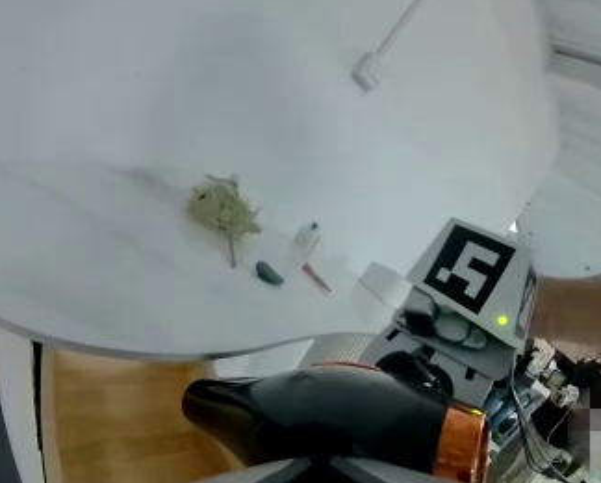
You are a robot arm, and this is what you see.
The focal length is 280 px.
Q1. Find the green sprig and give the pixel. If something is missing from the image, reply 'NOT_FOUND'.
A1. 221,208

Q2. Point to a round white table. If something is missing from the image, reply 'NOT_FOUND'.
A2. 65,257

Q3. Locate the pink stick and estimate the distance from the camera (millimetres). If something is missing from the image, reply 'NOT_FOUND'.
A3. 316,277, 599 mm

Q4. Estimate depth: the spot at pixel 434,132. (Unit: millimetres) No need to be exact.
A4. about 1071 mm

Q5. How much distance lies between the spot at pixel 438,305 and the spot at pixel 321,242, point to point? (Unit: millimetres) No need to be exact.
A5. about 832 mm

